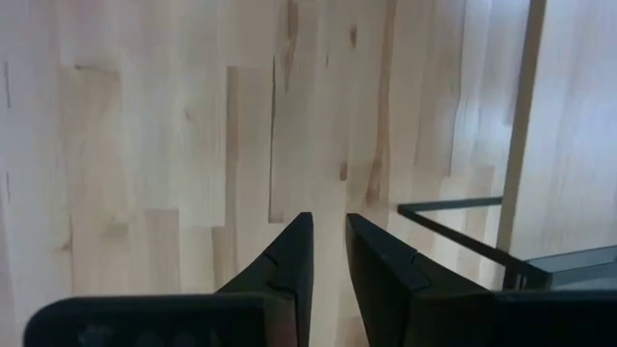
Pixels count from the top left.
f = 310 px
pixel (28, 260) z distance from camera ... 26.9 cm
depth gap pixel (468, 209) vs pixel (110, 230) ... 13.5 cm
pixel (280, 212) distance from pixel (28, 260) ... 22.5 cm
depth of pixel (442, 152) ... 39.0 cm
